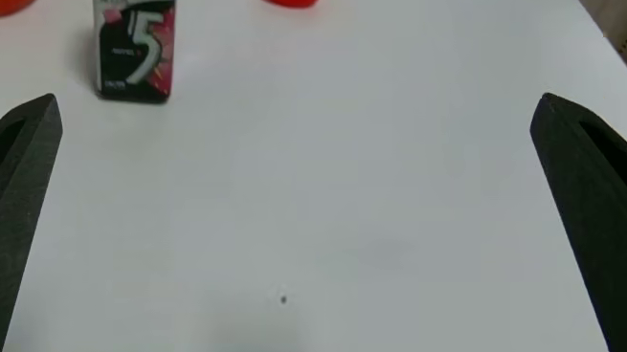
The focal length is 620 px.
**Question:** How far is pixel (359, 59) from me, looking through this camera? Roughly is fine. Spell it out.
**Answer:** Four hundred twenty-two millimetres.

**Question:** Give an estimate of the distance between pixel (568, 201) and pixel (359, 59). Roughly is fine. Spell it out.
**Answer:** Three hundred twenty-two millimetres.

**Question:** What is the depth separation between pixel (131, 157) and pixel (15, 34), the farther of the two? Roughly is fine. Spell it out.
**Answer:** Fifty millimetres.

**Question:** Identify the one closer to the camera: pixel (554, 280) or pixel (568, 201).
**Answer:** Pixel (568, 201).

